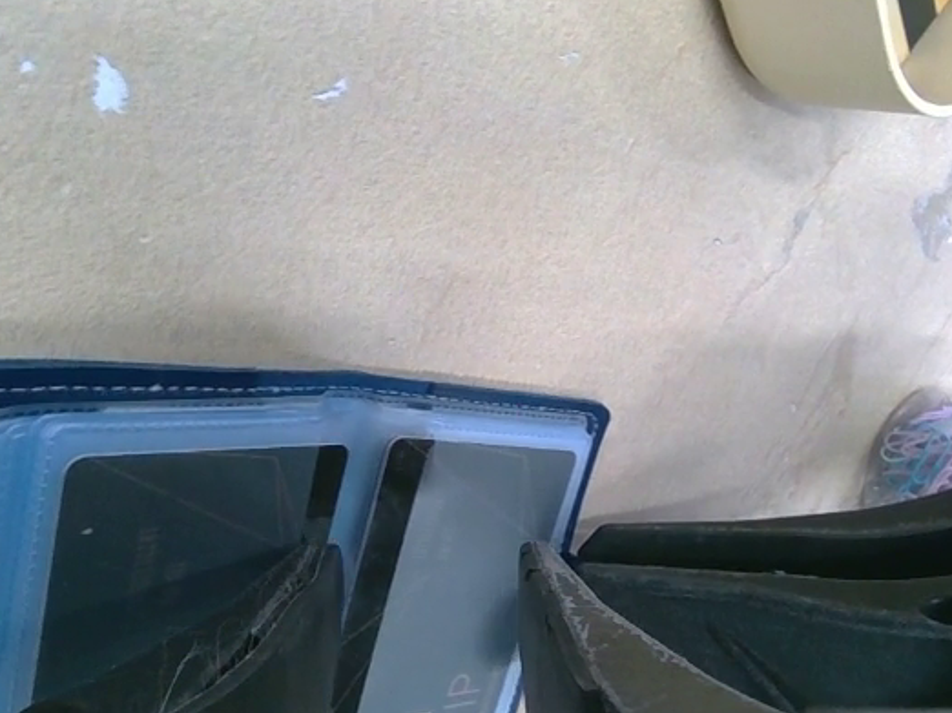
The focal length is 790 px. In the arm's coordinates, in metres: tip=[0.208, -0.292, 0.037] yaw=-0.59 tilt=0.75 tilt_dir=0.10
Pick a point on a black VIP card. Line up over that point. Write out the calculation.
Black VIP card: pixel (471, 498)
Going straight down, the gripper lands at: (382, 524)
Error right in the image: about 0.023 m
Error up in the image: about 0.000 m
Image right, in the arm's axes = (cos(yaw), sin(yaw)) = (cos(-0.59), sin(-0.59)) = (0.831, -0.556)
Image up, in the arm's axes = (-sin(yaw), cos(yaw)) = (0.556, 0.831)
Move = error right * image right + error up * image up = 0.023 * (0.831, -0.556) + 0.000 * (0.556, 0.831) = (0.019, -0.013) m
Target = tip + move = (0.208, -0.292) + (0.019, -0.013) = (0.227, -0.305) m
Length of the move = sqrt(0.019^2 + (-0.013)^2) = 0.023 m
Lined up already (within 0.02 m)? 0.023 >= 0.02, so no
